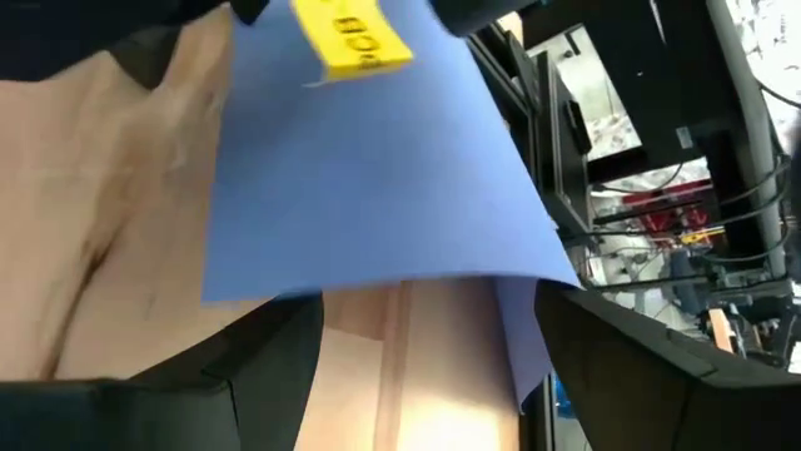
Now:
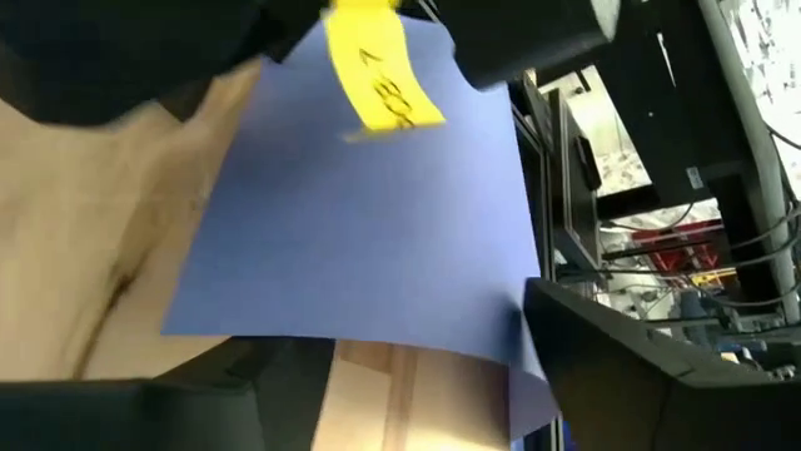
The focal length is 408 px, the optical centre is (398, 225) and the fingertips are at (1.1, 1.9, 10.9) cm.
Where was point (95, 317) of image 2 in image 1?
[70, 296]
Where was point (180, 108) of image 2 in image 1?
[145, 75]
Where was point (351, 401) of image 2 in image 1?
[342, 371]
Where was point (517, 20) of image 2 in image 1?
out of view
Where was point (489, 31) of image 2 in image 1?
out of view
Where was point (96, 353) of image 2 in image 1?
[73, 334]
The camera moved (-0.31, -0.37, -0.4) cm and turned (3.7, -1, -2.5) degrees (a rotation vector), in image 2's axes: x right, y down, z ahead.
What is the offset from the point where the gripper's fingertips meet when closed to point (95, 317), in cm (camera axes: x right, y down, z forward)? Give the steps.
Same point in image 1: (70, 296)
Lens distortion: small
With the camera's turn undone = (70, 296) rotated by (-3.7, 1, 2.5) degrees = (74, 308)
Shift in x = 74 - 95 = -21 px
Pixels from centre = 74 - 398 = -324 px
Depth = (focal length * move right - pixels from centre * move ahead) / shift = (408 * (-0.31) - (-324) * (-0.4)) / (-21) = (-126.48 - 129.6) / (-21) = -256.08 / (-21) = 12.2 cm
Right of the camera = (x - centre x) * depth / focal length = (95 - 398) * 12.2 / 408 = -9.1 cm
Down from the camera = (y - centre y) * depth / focal length = (317 - 225) * 12.2 / 408 = 2.8 cm
From the fingertips = (right, down, depth) - fingertips = (-9.1, 2.8, 12.2) - (1.1, 1.9, 10.9) = (-10.2, 0.9, 1.3) cm
Is that point where the fingertips would close? no
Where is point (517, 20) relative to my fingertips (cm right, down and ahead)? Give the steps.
Same point in image 1: out of view, so can't triangulate
Depth ~ 9.2 cm
Right of the camera = (x - centre x) * depth / focal length = (517 - 398) * 9.2 / 408 = 2.7 cm
Down from the camera = (y - centre y) * depth / focal length = (20 - 225) * 9.2 / 408 = -4.6 cm
From the fingertips = (right, down, depth) - fingertips = (2.7, -4.6, 9.2) - (1.1, 1.9, 10.9) = (1.6, -6.5, -1.7) cm
Is that point where the fingertips would close? no
